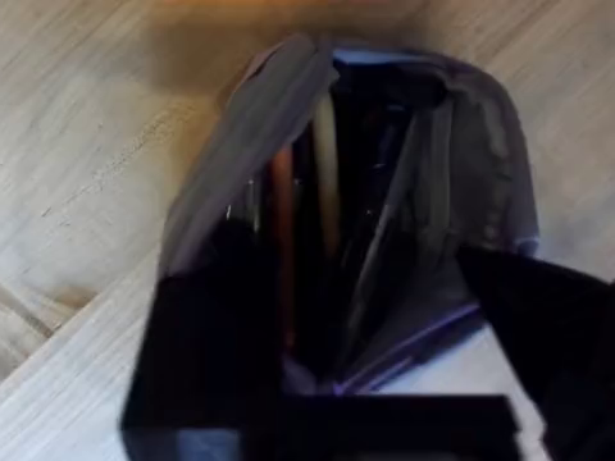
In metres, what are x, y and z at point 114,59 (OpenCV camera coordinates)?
(-0.092, -0.082, 0.216)

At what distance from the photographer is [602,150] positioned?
0.875 ft

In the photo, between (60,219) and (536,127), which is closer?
(60,219)

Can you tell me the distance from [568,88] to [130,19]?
22.3cm

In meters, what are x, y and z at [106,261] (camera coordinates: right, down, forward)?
(-0.105, 0.016, 0.235)

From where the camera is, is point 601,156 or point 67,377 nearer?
point 67,377

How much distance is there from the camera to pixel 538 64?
25.1 cm

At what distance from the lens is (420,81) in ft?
0.70

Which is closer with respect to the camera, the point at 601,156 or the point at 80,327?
the point at 80,327

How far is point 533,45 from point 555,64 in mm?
16

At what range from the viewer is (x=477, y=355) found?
281 millimetres

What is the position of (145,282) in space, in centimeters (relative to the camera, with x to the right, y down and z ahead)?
(-8.6, 2.8, 24.1)

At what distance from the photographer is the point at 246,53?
0.743ft

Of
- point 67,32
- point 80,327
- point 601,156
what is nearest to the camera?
point 67,32

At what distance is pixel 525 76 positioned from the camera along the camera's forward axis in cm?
25.1

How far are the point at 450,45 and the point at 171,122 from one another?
0.473 ft

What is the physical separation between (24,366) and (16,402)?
23mm

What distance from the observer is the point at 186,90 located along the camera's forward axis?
225 millimetres

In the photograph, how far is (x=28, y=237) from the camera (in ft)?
0.74

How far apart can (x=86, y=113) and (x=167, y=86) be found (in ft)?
0.14

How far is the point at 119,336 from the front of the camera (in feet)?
0.80

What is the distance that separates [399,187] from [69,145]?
159 millimetres

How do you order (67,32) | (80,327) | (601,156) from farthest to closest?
(601,156)
(80,327)
(67,32)
